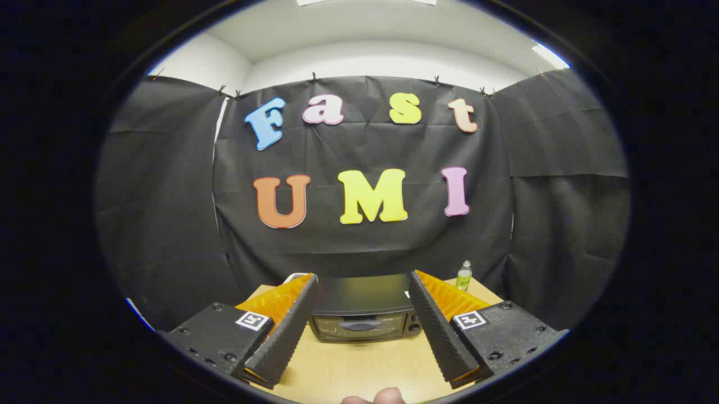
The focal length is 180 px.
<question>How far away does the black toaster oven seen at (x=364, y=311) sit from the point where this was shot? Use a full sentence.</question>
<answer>The black toaster oven seen at (x=364, y=311) is at a depth of 397mm.</answer>
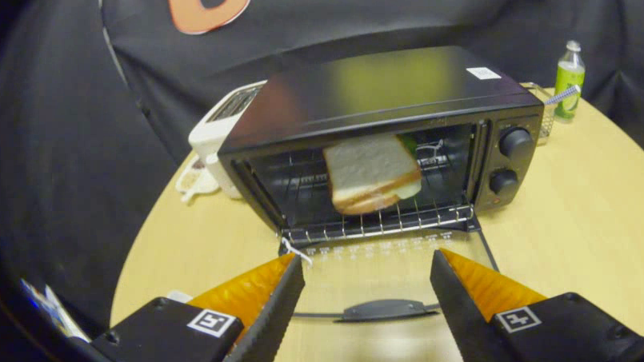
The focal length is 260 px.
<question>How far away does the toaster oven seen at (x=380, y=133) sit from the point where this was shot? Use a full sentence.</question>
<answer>The toaster oven seen at (x=380, y=133) is at a depth of 202mm.</answer>
